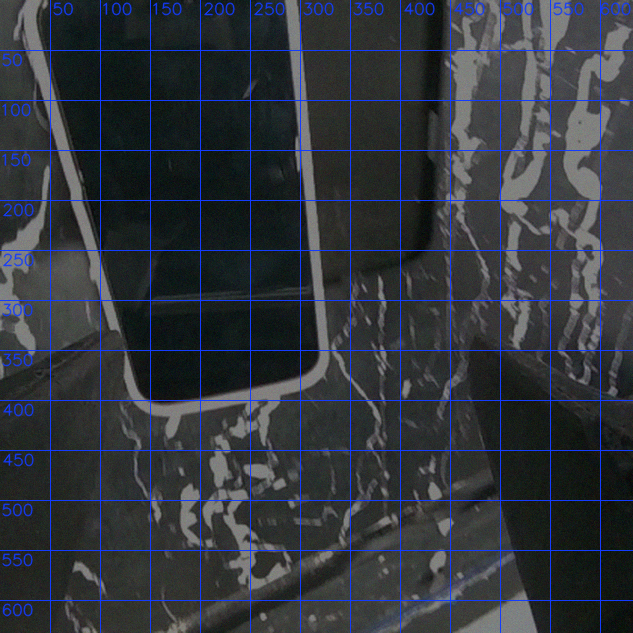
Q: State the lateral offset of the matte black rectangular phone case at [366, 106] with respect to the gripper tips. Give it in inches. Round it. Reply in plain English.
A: For the matte black rectangular phone case at [366, 106]: 1 inch right.
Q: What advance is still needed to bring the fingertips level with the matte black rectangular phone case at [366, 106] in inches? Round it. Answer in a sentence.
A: I'd say 4 inches.
